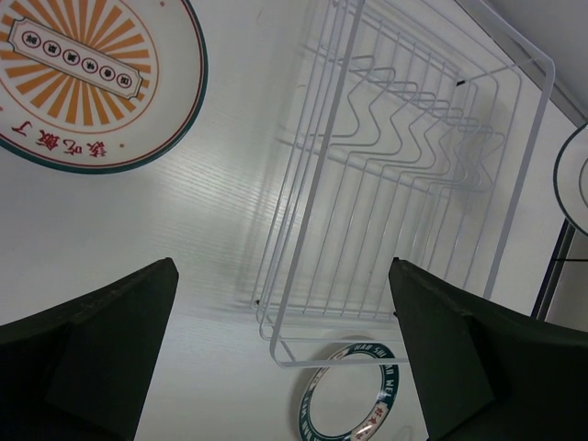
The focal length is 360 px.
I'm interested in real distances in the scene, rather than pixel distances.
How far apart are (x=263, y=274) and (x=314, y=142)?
168mm

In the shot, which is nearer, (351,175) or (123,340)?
(123,340)

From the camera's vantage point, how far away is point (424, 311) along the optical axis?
109 millimetres

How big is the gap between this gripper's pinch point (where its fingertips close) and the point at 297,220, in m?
0.291

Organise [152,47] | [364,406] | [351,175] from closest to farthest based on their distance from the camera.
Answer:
[152,47] < [351,175] < [364,406]

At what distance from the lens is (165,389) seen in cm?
39.6

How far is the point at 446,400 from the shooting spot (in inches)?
3.68

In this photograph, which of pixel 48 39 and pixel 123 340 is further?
pixel 48 39

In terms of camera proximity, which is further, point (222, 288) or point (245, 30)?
point (222, 288)

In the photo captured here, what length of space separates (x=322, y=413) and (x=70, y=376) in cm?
50.6

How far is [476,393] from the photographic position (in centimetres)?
7.8

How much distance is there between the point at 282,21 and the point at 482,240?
1.606ft

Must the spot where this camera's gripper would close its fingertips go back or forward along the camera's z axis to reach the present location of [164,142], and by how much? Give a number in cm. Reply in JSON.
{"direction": "forward", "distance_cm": 18.4}

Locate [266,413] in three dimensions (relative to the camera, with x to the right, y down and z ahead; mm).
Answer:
(-40, 253, 469)

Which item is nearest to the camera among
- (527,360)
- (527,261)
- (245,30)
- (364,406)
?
(527,360)

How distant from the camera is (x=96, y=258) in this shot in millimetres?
339

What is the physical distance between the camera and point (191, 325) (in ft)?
1.303

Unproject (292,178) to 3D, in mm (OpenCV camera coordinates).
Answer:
(-6, -50, 427)

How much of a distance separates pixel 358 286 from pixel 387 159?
0.181 meters

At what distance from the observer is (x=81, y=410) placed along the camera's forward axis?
8.3cm

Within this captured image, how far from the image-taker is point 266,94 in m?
0.393

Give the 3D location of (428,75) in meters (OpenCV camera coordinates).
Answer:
(0.184, -0.204, 0.503)

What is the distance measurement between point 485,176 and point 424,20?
27.3cm

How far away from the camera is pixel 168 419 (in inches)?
15.87

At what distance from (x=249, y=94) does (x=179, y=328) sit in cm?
26.4

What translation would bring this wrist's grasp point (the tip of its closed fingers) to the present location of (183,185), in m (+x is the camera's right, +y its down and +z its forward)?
(-0.110, -0.055, 0.217)

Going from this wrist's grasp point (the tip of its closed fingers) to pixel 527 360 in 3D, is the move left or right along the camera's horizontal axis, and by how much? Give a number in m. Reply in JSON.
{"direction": "right", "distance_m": 0.046}
